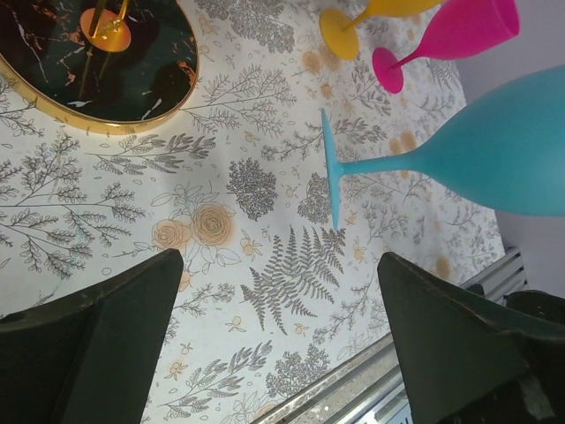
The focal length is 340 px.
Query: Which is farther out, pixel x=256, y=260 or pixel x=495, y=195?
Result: pixel x=256, y=260
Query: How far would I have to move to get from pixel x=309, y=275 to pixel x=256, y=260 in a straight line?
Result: roughly 6.9 centimeters
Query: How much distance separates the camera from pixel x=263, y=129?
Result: roughly 36.6 centimeters
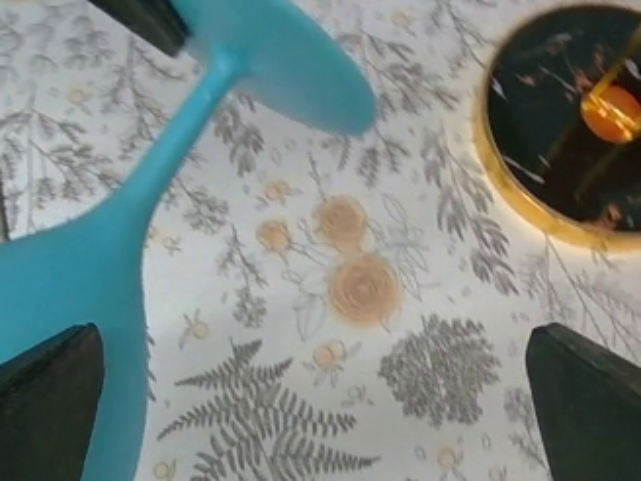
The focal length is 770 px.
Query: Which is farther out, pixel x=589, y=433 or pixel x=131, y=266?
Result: pixel x=131, y=266
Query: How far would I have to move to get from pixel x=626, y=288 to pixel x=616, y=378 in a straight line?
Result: roughly 34.1 centimeters
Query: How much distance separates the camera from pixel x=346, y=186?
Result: roughly 43.7 centimeters
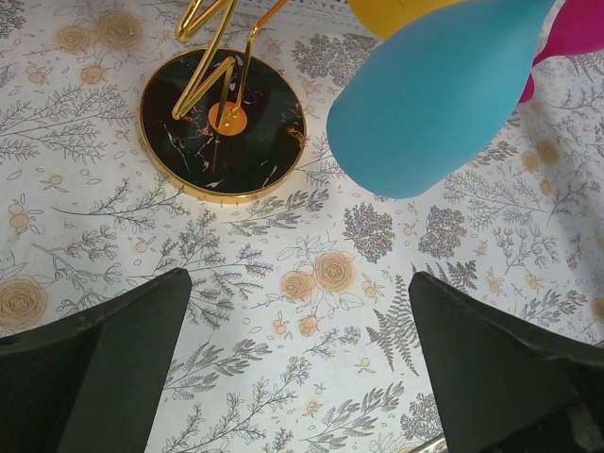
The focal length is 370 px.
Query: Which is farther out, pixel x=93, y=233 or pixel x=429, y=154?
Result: pixel x=93, y=233
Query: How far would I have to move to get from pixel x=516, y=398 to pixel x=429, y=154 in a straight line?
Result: roughly 13.1 centimeters
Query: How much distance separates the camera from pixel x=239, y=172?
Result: roughly 33.2 centimeters
